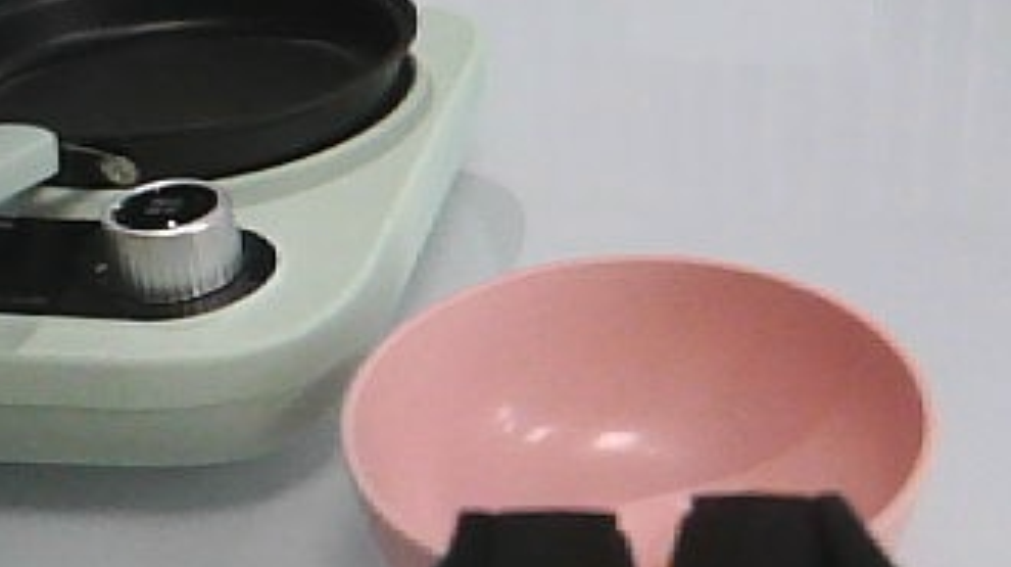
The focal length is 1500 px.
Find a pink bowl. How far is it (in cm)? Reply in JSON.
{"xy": [629, 387], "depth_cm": 39.6}
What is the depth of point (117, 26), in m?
0.55
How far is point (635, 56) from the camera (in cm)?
68.7
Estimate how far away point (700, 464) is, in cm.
38.9
